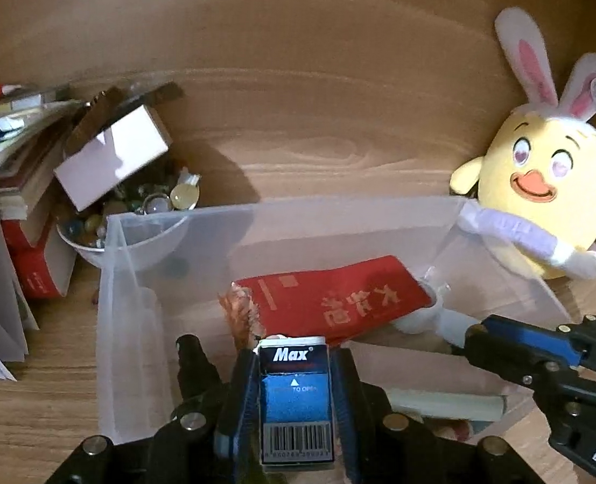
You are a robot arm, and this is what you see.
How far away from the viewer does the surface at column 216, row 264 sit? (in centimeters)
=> 20.3 cm.
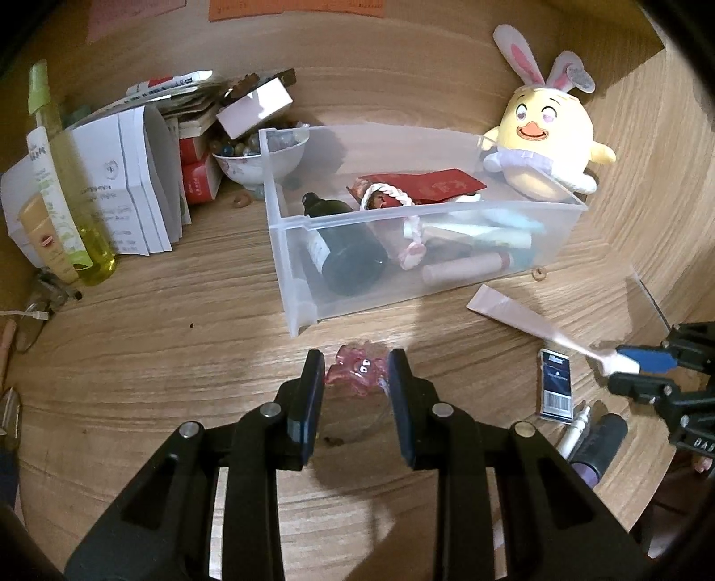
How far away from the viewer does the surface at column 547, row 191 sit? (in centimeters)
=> 21.0 cm.
